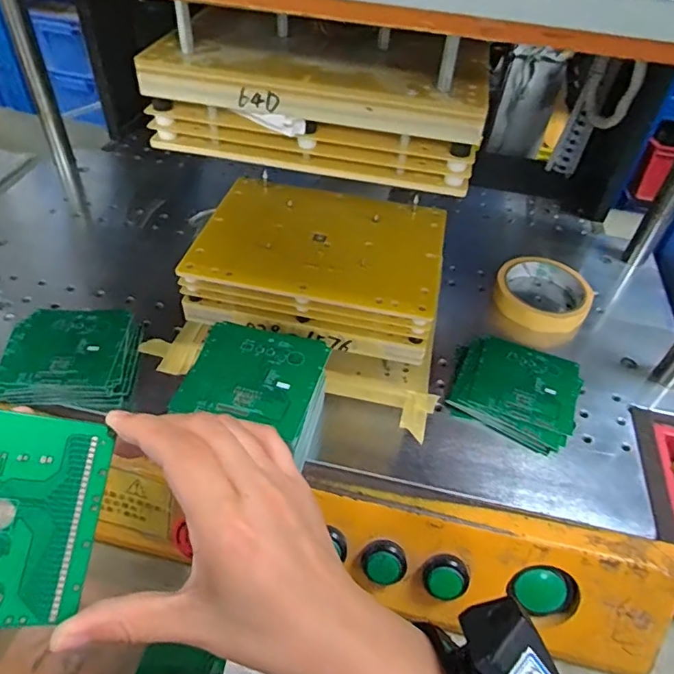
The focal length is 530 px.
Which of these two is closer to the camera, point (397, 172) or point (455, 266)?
point (397, 172)

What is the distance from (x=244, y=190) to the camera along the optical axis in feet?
1.59

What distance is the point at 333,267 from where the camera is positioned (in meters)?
0.42

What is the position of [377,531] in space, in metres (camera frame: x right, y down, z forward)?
(0.028, 0.138, 0.379)

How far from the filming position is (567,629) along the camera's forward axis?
370mm

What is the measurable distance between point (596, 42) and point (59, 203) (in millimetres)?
564

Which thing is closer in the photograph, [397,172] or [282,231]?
[397,172]

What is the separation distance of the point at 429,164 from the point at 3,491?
0.876 ft

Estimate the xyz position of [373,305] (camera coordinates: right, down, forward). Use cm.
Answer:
(2.7, -2.3, 39.3)

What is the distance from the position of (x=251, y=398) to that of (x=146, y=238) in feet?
1.04

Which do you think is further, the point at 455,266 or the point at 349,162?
the point at 455,266

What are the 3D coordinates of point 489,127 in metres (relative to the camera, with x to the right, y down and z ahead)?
(0.242, -0.332, 0.847)

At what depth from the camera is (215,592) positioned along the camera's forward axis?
0.22 meters

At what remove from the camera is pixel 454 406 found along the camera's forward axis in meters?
0.43

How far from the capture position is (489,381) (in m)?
0.44

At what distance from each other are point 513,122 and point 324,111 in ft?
2.05

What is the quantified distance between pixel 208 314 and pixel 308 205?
0.13 metres

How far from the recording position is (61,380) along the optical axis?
0.40 meters

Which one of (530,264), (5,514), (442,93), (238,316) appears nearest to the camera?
(5,514)

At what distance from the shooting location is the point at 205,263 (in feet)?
1.35

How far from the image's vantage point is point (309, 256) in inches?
16.85

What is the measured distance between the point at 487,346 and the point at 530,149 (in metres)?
0.49

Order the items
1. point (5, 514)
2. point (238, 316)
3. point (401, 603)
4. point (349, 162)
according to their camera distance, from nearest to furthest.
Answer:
point (5, 514) < point (349, 162) < point (401, 603) < point (238, 316)
